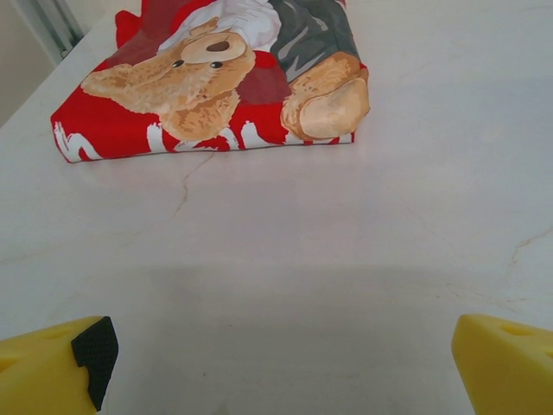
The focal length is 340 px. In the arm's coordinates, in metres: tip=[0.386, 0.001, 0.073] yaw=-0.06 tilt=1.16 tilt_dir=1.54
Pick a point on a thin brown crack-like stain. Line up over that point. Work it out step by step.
Thin brown crack-like stain: pixel (185, 181)
Spot straight below the gripper: (294, 385)
Offset right in the picture ≈ -0.065 m
Offset up in the picture ≈ 0.119 m
Picture right, in the arm's axes = (cos(yaw), sin(yaw)) = (cos(-0.06), sin(-0.06)) = (0.998, -0.060)
Picture up, in the arm's axes = (-sin(yaw), cos(yaw)) = (0.060, 0.998)
Move = offset right × picture right + offset up × picture up = -0.065 × (0.998, -0.060) + 0.119 × (0.060, 0.998) = (-0.058, 0.123) m
New position = tip + move = (0.386, 0.001) + (-0.058, 0.123) = (0.328, 0.124) m
Length of the move = √((-0.058)² + 0.123²) = 0.136 m
Lined up before moving (within 0.02 m)? 0.136 ≥ 0.02, so no
